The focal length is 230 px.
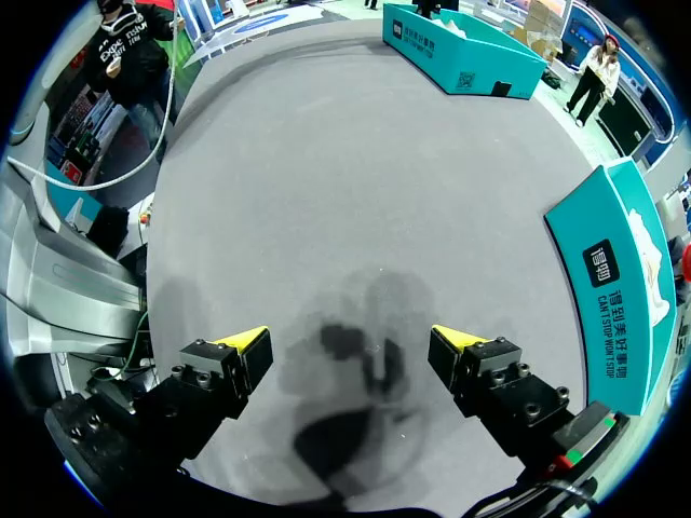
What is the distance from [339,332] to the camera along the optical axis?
0.750 ft

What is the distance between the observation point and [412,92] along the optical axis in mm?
363

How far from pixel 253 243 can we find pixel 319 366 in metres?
0.166

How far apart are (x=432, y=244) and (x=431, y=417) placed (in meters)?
0.202

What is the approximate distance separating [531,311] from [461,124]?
0.322 meters

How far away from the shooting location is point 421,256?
0.828ft

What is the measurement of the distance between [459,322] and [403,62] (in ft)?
1.894

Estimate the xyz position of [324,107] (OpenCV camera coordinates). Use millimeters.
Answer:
(-47, -253, 353)

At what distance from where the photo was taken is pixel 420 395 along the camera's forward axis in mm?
199

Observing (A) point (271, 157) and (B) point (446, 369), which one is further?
(A) point (271, 157)

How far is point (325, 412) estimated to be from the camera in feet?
0.649

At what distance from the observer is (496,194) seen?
10.87 inches

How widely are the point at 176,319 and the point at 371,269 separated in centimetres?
27.5

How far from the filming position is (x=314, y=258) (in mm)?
258

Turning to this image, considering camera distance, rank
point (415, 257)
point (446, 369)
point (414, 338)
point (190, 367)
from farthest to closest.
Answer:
point (415, 257), point (414, 338), point (446, 369), point (190, 367)

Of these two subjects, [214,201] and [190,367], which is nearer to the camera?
[190,367]

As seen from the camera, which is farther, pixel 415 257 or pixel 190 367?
pixel 415 257

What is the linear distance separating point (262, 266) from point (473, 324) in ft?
0.835

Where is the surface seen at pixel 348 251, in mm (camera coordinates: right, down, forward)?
(-3, 4, 259)

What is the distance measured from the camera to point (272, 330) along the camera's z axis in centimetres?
23.2

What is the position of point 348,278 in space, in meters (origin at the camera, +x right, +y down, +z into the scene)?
(-0.003, 0.033, 0.248)

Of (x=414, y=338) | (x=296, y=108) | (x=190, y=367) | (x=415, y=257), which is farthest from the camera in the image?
(x=296, y=108)

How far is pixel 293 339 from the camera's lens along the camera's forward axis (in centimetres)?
22.8
